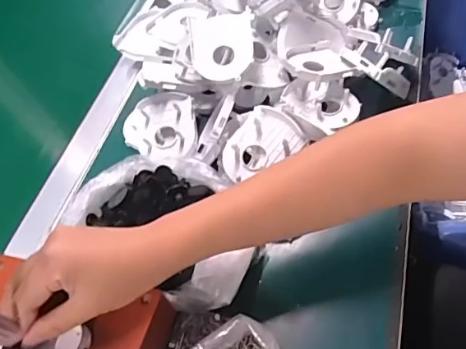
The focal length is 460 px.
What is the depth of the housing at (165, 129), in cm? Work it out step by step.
Edges: (123, 125), (197, 125)
Physical size ≈ 8.2 cm
Apparent size = 197 - 123 = 74 px
Distance from the camera = focal length · physical size / apparent size = 460 · 8.2 / 74 = 51.0 cm
